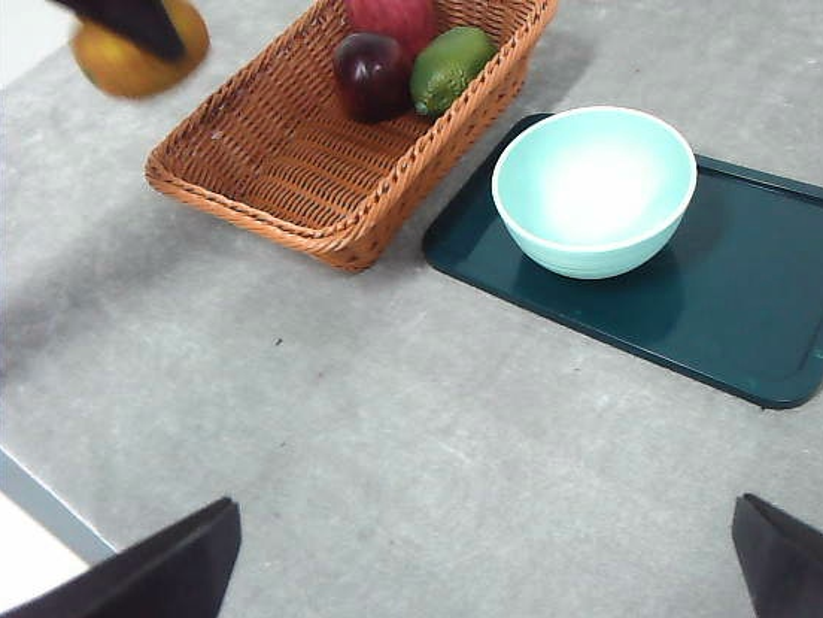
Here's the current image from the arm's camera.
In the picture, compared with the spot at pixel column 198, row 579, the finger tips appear higher.
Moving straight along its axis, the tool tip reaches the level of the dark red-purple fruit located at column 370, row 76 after 427 mm.
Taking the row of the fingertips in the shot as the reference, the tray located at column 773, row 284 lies above it.
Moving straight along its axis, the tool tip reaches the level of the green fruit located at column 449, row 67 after 421 mm.
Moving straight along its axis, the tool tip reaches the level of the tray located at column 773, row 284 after 287 mm.
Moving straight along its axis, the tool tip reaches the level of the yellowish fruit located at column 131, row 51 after 231 mm.
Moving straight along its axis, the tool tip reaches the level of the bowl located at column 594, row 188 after 356 mm.
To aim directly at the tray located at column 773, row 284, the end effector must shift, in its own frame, down.
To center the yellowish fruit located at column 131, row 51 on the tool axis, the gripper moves 161 mm to the left and 90 mm up.
